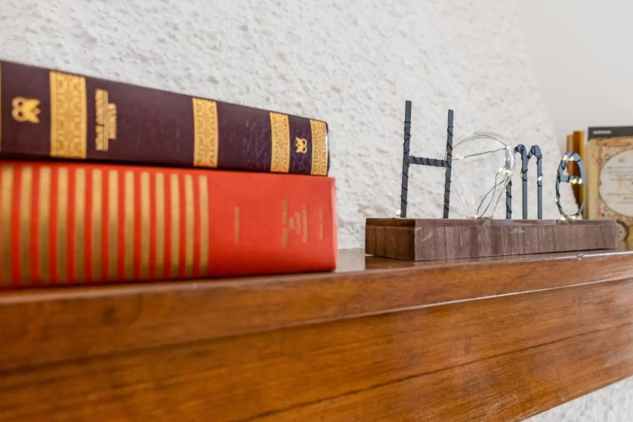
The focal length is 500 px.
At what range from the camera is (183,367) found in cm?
34

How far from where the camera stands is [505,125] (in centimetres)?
106

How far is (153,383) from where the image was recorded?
1.08 ft

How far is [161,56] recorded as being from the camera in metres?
0.62

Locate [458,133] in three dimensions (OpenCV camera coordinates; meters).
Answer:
(0.28, -0.15, 0.96)

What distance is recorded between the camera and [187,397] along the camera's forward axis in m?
0.34

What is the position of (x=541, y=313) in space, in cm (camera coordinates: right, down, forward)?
(27, 12, 57)

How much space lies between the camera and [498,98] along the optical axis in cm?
105

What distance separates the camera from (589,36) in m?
1.39

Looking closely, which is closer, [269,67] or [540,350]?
[540,350]

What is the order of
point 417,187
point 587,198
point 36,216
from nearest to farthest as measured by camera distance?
1. point 36,216
2. point 417,187
3. point 587,198

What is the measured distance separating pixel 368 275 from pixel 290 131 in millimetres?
134

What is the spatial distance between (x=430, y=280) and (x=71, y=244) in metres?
0.29

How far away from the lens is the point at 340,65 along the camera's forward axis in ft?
2.58

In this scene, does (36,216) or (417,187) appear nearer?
(36,216)

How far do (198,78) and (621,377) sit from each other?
2.35ft

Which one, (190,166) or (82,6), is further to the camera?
(82,6)

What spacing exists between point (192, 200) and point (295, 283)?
94 mm

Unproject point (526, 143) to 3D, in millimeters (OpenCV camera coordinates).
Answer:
(474, -151, 1100)

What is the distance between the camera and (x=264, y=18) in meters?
0.71

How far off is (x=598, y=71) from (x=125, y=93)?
143cm

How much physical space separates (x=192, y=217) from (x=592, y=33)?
1447mm

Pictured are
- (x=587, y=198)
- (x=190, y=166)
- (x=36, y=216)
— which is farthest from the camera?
(x=587, y=198)
